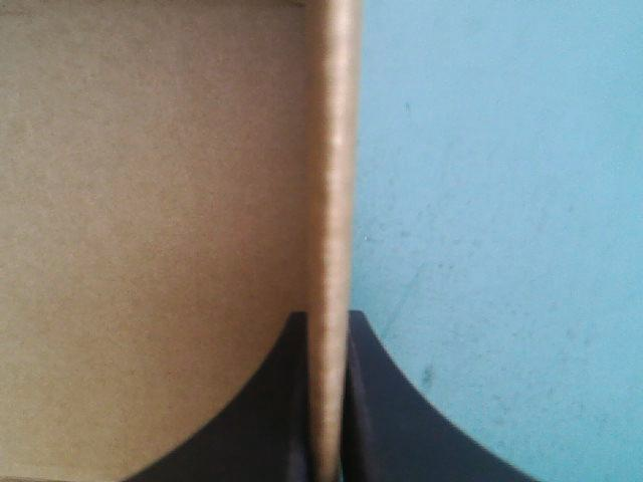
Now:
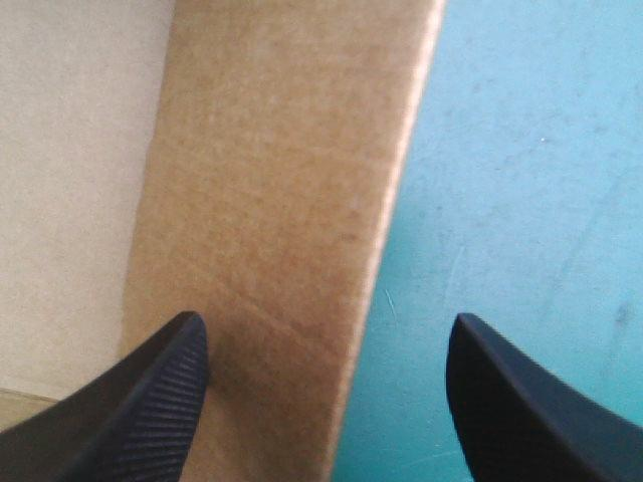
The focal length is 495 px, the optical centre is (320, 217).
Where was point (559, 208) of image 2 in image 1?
[377, 289]
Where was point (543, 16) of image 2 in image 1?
[363, 156]
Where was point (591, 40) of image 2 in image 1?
[396, 173]
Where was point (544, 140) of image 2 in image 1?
[366, 239]
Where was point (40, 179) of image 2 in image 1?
out of view
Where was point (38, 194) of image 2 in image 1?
out of view
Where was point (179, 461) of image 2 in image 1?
on the gripper
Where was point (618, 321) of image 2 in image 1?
[424, 380]
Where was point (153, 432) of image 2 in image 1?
on the gripper
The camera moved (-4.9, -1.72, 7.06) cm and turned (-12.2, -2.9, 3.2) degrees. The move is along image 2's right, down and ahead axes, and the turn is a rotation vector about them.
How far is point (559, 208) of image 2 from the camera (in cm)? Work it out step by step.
Same point in image 1: (377, 289)
Lens distortion: small
Corrected for the turn = (377, 289) rotated by (12.2, 2.9, -3.2) degrees = (403, 179)
Parallax in x = 403 − 559 = -156 px
Pixels from centre = 403 − 320 = 83 px
Depth = (focal length × move right − pixels from centre × move ahead) / parallax = (495 × (-4.9) − 83 × 7.06) / (-156) = (-2425.5 − 585.98) / (-156) = -3011.48 / (-156) = 19.3 cm
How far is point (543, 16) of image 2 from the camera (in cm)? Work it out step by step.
Same point in image 1: (363, 156)
Lens distortion: small
Corrected for the turn = (363, 156) rotated by (12.2, 2.9, -3.2) degrees = (385, 40)
Parallax in x = 385 − 543 = -158 px
Pixels from centre = 385 − 320 = 65 px
Depth = (focal length × move right − pixels from centre × move ahead) / parallax = (495 × (-4.9) − 65 × 7.06) / (-158) = (-2425.5 − 458.9) / (-158) = -2884.4 / (-158) = 18.3 cm
